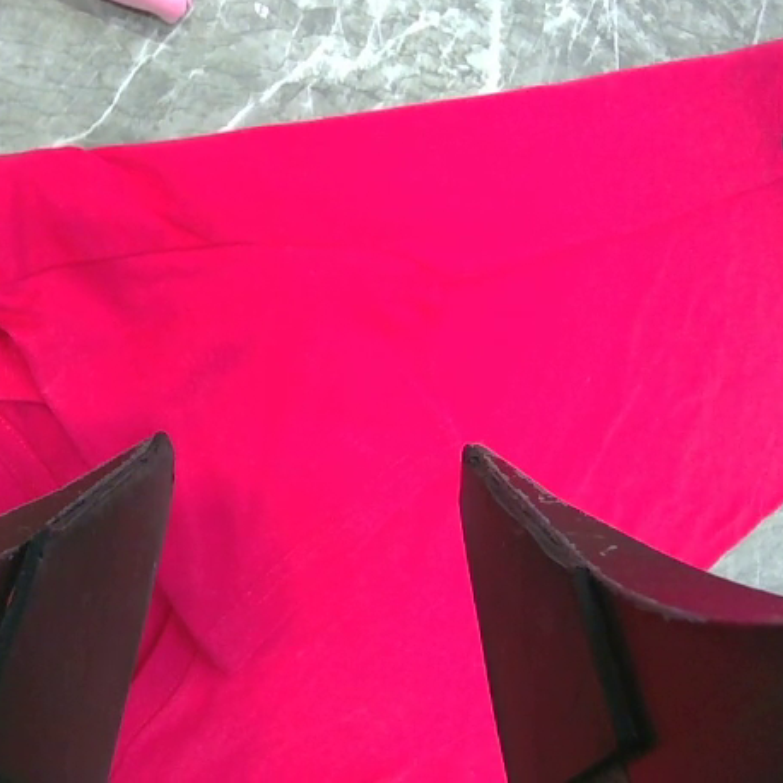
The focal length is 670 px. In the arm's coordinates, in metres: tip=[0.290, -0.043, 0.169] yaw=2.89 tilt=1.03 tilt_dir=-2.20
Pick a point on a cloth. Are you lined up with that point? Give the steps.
Cloth: pixel (566, 277)
Where the gripper would land if lowered vertically: (143, 432)
Offset right in the image: about 0.254 m
Offset up in the image: about 0.091 m
Image right, in the arm's axes = (cos(yaw), sin(yaw)) = (cos(2.89), sin(2.89)) = (-0.969, 0.249)
Image up, in the arm's axes = (-sin(yaw), cos(yaw)) = (-0.249, -0.969)
Move = offset right * image right + offset up * image up = 0.254 * (-0.969, 0.249) + 0.091 * (-0.249, -0.969) = (-0.269, -0.025) m
Target = tip + move = (0.290, -0.043) + (-0.269, -0.025) = (0.021, -0.068) m
Distance to move = sqrt((-0.269)^2 + (-0.025)^2) = 0.270 m
Lined up (within 0.02 m)? 0.270 >= 0.02, so no
